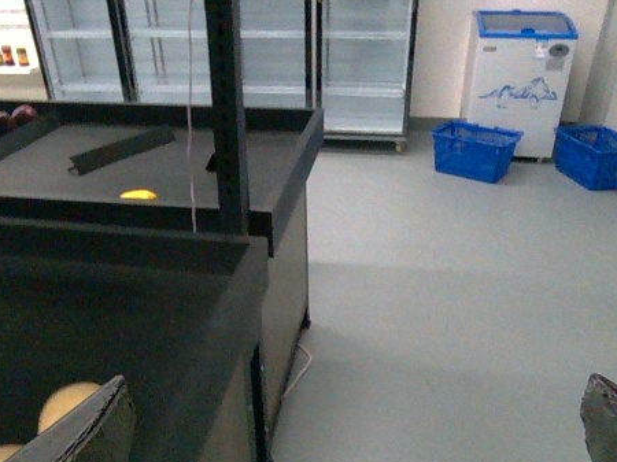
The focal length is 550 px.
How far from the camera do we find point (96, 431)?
0.275ft

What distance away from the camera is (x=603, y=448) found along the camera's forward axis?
0.296ft

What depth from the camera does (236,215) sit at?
3.202ft

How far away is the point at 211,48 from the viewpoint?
2.914 ft

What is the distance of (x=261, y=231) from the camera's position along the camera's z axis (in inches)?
39.44
